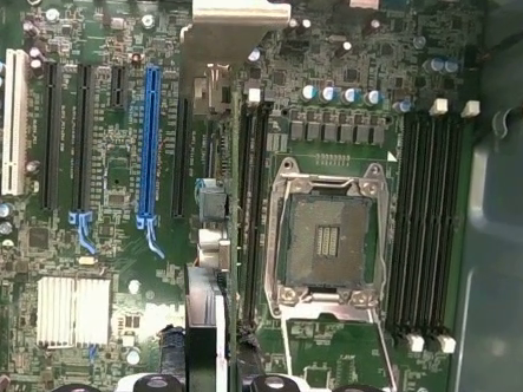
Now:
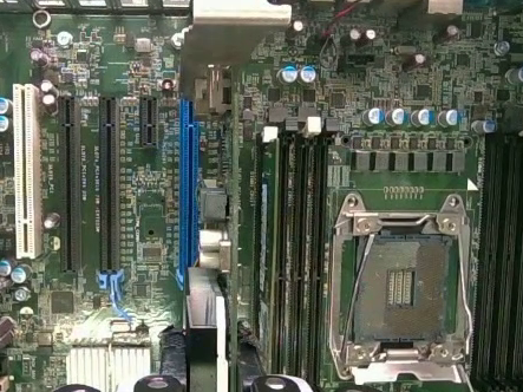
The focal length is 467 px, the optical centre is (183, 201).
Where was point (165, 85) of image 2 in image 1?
[134, 58]
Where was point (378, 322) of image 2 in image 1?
[306, 269]
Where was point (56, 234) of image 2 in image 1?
[36, 178]
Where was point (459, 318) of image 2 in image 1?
[377, 270]
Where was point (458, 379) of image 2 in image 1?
[370, 320]
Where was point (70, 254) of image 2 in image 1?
[46, 195]
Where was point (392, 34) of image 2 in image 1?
[327, 25]
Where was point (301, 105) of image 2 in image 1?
[248, 81]
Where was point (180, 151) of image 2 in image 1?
[143, 114]
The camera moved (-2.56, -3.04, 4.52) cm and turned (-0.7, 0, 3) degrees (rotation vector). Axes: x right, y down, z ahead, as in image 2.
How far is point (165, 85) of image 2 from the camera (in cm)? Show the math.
Same point in image 1: (134, 58)
Lens distortion: small
Corrected for the turn = (134, 58) rotated by (0.7, 0, -3) degrees = (126, 55)
Shift in x = 126 - 165 = -39 px
Pixels from centre = 126 - 183 = -57 px
Depth = (focal length * move right - pixels from centre * move ahead) / shift = (467 * (-2.56) - (-57) * 4.52) / (-39) = (-1195.52 - (-257.64)) / (-39) = -937.88 / (-39) = 24.0 cm
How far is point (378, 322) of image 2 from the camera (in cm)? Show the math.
Same point in image 1: (306, 269)
Lens distortion: small
Corrected for the turn = (306, 269) rotated by (0.7, 0, -3) degrees = (309, 257)
Shift in x = 309 - 378 = -69 px
Pixels from centre = 309 - 183 = 126 px
Depth = (focal length * move right - pixels from centre * move ahead) / shift = (467 * (-2.56) - 126 * 4.52) / (-69) = (-1195.52 - 569.52) / (-69) = -1765.04 / (-69) = 25.6 cm
